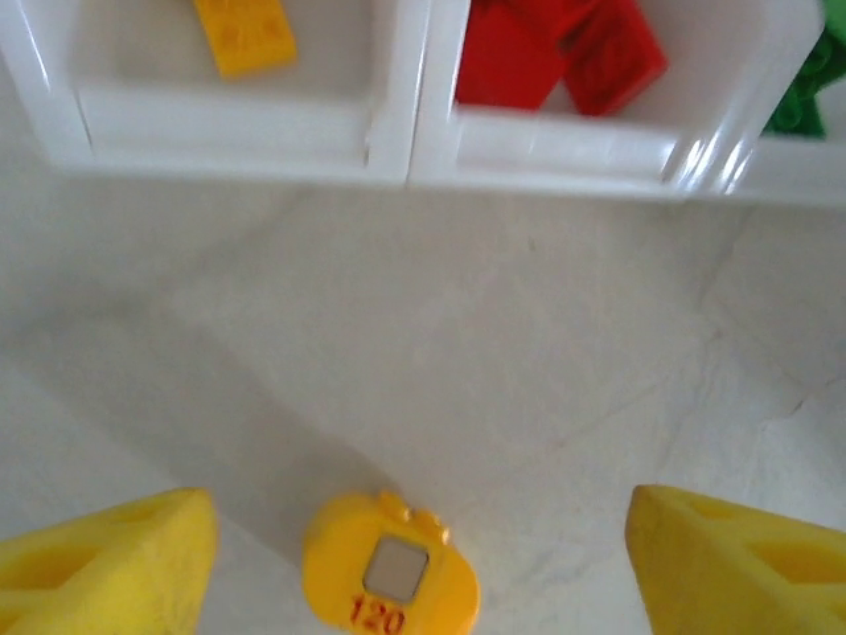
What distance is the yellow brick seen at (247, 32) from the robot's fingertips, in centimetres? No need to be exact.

20

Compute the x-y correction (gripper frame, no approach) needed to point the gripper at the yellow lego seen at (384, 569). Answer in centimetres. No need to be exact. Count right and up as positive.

[-1, -8]

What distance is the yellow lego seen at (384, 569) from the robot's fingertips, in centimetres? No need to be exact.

9

